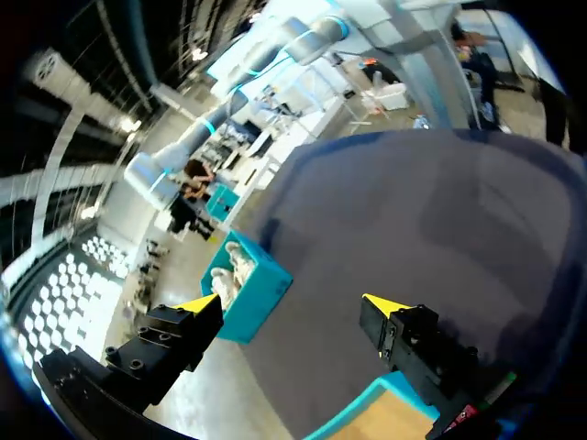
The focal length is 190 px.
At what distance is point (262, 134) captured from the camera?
13.035ft

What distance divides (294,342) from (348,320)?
17.0cm

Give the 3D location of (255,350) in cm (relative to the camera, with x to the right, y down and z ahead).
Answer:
(-11.8, 41.2, 53.1)

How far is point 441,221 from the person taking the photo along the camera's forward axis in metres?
0.338

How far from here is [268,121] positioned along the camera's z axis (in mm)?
3702

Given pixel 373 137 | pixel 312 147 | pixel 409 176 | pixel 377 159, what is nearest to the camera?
pixel 409 176

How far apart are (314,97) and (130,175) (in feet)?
10.842

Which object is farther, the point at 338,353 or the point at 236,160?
the point at 236,160

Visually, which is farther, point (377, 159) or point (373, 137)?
point (373, 137)

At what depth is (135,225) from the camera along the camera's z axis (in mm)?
6037

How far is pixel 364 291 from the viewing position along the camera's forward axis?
407mm

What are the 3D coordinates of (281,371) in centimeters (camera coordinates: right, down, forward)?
(-2.9, 40.6, 42.2)

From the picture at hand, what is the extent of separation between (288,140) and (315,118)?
0.675 meters

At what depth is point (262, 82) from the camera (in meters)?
1.664

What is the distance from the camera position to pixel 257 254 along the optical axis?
625 millimetres

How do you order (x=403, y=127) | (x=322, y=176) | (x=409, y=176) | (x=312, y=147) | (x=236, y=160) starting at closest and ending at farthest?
(x=409, y=176), (x=322, y=176), (x=312, y=147), (x=403, y=127), (x=236, y=160)

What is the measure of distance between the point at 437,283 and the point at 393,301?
99 mm

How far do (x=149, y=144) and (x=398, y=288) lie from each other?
802.2cm

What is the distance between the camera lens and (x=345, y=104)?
2.705 m

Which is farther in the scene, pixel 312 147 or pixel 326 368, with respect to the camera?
pixel 312 147

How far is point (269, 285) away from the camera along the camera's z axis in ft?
1.818

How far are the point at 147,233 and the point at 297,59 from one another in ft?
27.005

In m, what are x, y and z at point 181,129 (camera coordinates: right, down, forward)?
(-4.067, -3.496, 5.680)
